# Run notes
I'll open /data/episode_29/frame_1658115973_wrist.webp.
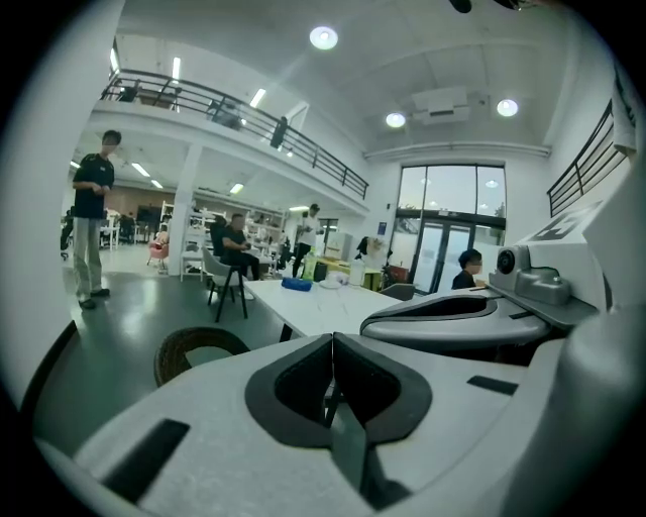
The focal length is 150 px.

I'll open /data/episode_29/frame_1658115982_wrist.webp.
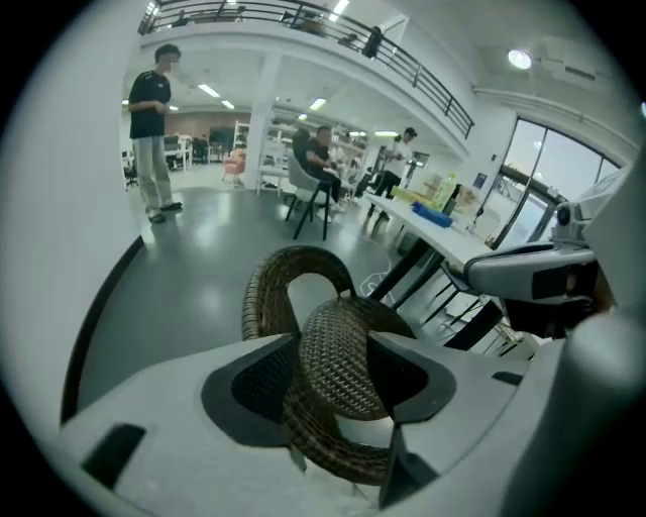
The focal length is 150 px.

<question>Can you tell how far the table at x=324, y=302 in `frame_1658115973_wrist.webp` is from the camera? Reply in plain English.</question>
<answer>The range from the camera to the table at x=324, y=302 in `frame_1658115973_wrist.webp` is 0.7 m.</answer>
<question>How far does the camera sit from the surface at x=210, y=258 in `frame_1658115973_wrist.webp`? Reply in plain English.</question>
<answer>From where the picture was taken, the surface at x=210, y=258 in `frame_1658115973_wrist.webp` is about 1.3 m away.</answer>
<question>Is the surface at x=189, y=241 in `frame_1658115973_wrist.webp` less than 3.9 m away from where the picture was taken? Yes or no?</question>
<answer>Yes.</answer>
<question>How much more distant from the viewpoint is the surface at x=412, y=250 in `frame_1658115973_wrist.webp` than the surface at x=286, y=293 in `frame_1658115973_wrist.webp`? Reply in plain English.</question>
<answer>The difference in camera distance, the surface at x=412, y=250 in `frame_1658115973_wrist.webp` minus the surface at x=286, y=293 in `frame_1658115973_wrist.webp`, is 4.0 m.</answer>
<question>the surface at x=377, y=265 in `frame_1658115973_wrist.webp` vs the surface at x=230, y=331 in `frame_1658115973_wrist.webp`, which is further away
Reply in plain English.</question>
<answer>Comparing the surface at x=230, y=331 in `frame_1658115973_wrist.webp` and the surface at x=377, y=265 in `frame_1658115973_wrist.webp`, the more distant object is the surface at x=377, y=265 in `frame_1658115973_wrist.webp`.</answer>
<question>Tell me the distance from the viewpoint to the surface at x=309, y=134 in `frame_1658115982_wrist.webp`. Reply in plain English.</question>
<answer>Judging by eye, the surface at x=309, y=134 in `frame_1658115982_wrist.webp` is 1.9 m from the camera.</answer>
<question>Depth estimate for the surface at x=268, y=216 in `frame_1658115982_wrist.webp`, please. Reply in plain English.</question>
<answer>The surface at x=268, y=216 in `frame_1658115982_wrist.webp` appears at a camera distance of 1.8 m.</answer>
